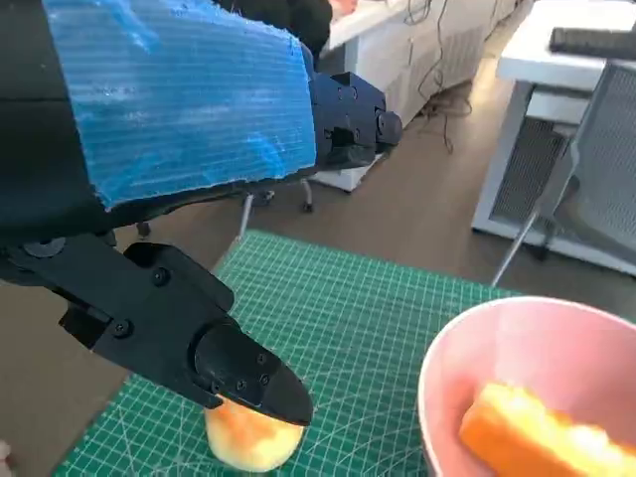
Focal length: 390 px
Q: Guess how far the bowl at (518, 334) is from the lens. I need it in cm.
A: It's roughly 31cm from the lens.
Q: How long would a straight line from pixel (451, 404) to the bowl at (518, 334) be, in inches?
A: About 3in apart.
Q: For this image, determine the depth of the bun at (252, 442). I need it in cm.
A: That's 26cm.
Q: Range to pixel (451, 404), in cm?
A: Its depth is about 29cm.
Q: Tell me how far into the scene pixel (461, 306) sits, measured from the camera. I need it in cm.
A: Roughly 41cm from the viewpoint.
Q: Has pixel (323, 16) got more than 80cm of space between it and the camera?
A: Yes.
